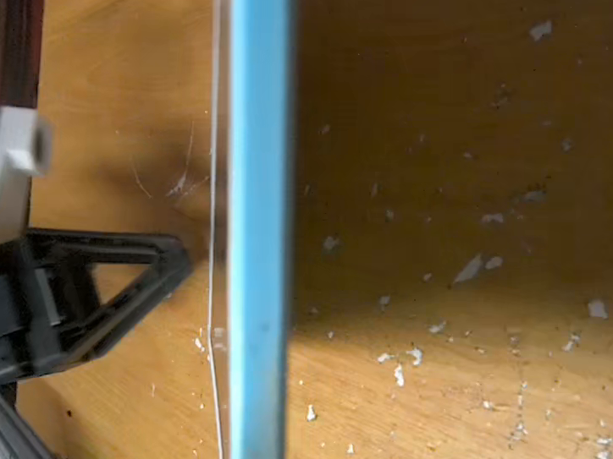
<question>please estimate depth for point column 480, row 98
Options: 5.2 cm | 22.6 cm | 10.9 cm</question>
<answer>22.6 cm</answer>
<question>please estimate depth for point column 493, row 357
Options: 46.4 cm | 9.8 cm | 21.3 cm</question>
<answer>21.3 cm</answer>
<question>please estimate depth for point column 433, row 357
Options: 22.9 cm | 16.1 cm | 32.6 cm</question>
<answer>22.9 cm</answer>
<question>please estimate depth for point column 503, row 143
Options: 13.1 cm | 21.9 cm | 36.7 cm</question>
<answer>21.9 cm</answer>
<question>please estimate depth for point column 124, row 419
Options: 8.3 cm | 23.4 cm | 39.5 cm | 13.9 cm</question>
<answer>39.5 cm</answer>
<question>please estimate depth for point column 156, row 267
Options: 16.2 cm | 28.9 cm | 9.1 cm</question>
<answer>28.9 cm</answer>
